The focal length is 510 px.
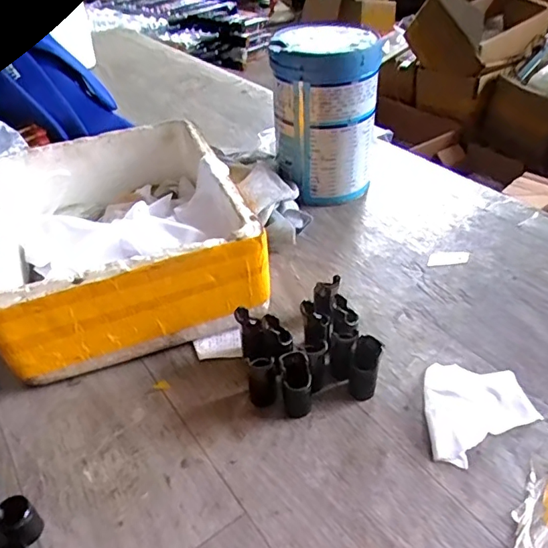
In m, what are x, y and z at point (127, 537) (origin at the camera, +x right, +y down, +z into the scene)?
(-0.098, 0.176, 0.339)

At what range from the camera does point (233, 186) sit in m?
0.495

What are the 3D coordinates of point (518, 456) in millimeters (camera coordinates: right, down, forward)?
(179, 134, 373)

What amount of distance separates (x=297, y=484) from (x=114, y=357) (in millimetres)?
193

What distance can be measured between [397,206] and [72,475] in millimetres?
640

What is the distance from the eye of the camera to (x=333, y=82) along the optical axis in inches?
21.78

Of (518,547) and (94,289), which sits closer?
(518,547)

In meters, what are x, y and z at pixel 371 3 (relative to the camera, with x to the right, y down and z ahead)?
(0.470, -1.306, 2.449)

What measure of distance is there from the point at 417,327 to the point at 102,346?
0.934 ft

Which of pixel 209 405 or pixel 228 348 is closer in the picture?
pixel 209 405

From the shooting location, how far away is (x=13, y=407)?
0.429 metres

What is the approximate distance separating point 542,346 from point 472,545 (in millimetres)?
201

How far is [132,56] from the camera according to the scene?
1129 mm

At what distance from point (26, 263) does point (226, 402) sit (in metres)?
0.245

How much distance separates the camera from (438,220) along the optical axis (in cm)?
60.8

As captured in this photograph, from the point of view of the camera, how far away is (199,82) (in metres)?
1.019

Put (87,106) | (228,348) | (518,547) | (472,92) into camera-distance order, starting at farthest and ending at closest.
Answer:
1. (472,92)
2. (87,106)
3. (228,348)
4. (518,547)

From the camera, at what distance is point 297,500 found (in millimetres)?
355

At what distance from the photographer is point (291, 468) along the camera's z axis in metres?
0.374

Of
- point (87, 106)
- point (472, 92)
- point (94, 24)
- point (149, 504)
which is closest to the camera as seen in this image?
point (149, 504)

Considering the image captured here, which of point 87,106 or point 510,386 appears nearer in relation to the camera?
point 510,386

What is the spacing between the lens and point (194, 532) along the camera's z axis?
1.116 feet

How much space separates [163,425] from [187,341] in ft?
0.284
